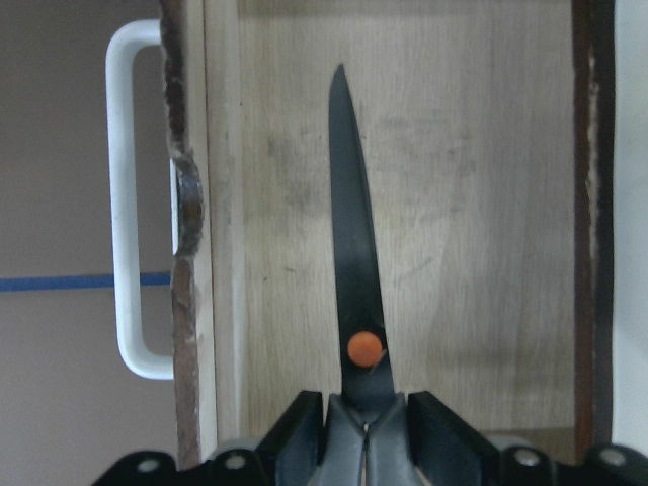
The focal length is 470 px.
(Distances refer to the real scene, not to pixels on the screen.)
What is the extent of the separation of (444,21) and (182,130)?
0.156 metres

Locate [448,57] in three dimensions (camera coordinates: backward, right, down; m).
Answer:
(-0.254, 0.065, -0.100)

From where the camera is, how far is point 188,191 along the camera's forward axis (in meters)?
0.202

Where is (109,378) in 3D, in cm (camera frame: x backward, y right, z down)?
(-37.1, -17.3, 10.8)

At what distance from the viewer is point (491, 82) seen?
0.838ft

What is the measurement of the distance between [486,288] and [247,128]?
0.527 feet

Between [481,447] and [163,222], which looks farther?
[163,222]

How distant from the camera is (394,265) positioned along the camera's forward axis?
0.864ft

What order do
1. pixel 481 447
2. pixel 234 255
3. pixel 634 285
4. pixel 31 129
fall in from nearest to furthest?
pixel 481 447, pixel 634 285, pixel 234 255, pixel 31 129

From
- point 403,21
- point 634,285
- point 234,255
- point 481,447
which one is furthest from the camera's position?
point 403,21

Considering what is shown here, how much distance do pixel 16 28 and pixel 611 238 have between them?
403mm

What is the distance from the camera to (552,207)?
26.2 cm

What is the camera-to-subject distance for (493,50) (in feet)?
0.833

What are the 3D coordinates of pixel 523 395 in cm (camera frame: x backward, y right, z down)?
(-27.3, 11.4, 8.9)

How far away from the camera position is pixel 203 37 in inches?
8.18

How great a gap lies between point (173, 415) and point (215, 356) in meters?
0.203

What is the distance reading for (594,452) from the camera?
97mm

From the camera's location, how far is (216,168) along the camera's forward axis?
0.706 feet

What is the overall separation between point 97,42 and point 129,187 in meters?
0.191

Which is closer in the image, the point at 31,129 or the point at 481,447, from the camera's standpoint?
the point at 481,447

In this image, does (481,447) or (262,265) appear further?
(262,265)

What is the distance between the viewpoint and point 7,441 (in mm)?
365
